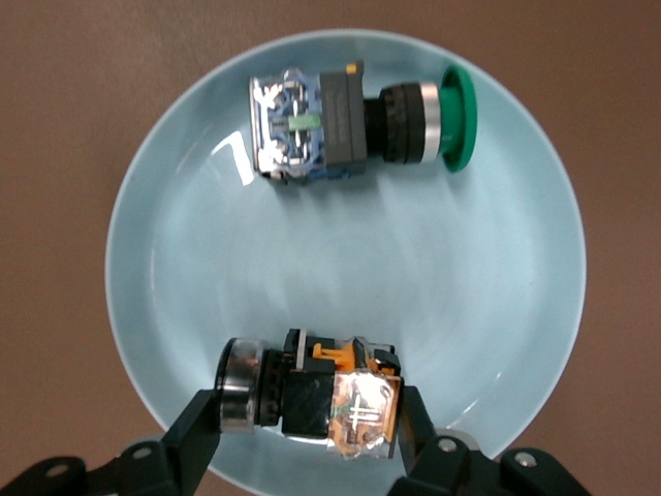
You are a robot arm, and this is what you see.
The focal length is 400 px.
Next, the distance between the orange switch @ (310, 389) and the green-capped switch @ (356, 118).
About 3.7 in

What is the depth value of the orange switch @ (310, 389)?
About 5.4 in

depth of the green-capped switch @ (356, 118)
About 5.4 in

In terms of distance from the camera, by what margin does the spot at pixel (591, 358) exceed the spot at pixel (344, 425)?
About 1.6 in

